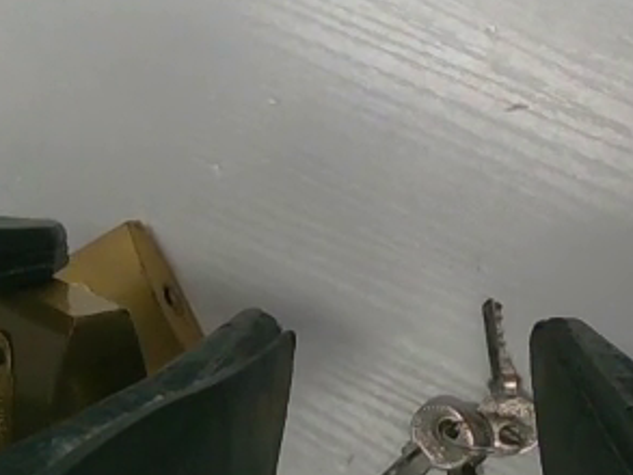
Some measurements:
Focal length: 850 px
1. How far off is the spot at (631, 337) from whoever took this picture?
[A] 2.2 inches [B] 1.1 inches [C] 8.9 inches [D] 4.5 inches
C
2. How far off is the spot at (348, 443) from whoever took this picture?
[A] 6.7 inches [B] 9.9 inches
B
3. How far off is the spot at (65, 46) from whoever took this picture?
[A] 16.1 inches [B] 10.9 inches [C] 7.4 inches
B
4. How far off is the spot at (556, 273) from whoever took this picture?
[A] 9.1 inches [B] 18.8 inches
A
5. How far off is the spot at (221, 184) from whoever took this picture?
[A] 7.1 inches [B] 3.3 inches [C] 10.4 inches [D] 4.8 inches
C
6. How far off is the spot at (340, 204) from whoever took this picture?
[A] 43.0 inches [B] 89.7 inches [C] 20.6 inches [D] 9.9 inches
D
